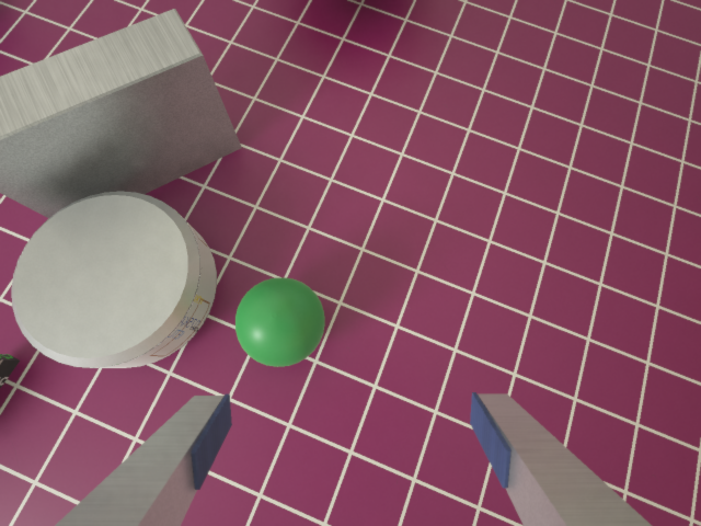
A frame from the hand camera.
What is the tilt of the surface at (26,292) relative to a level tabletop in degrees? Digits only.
0
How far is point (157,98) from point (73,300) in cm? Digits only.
9.8
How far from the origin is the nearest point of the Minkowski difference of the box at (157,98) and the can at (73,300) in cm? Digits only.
0.8
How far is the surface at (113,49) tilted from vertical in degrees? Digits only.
90
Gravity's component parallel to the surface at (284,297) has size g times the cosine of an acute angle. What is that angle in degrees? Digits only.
64
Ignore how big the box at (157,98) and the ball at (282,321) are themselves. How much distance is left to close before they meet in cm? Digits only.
8.8
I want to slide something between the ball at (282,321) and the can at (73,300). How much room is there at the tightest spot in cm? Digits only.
1.9
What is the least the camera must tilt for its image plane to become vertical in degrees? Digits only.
74
